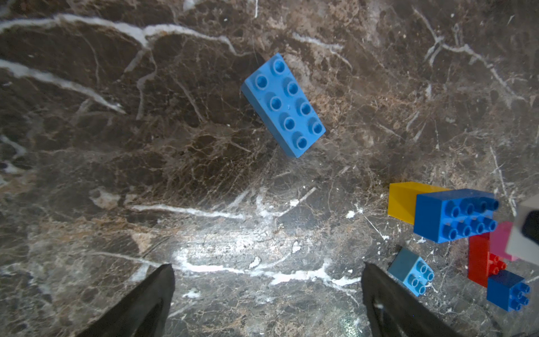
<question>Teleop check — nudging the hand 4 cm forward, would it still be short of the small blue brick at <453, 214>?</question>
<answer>Yes.</answer>
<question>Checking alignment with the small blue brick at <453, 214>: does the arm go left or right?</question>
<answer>right</answer>
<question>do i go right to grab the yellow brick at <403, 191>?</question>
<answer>Yes.</answer>
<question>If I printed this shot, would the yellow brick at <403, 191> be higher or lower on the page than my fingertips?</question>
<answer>Higher.</answer>
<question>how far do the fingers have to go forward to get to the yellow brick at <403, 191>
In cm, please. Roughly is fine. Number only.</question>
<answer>9</answer>
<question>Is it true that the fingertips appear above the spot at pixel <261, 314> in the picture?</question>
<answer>Yes.</answer>
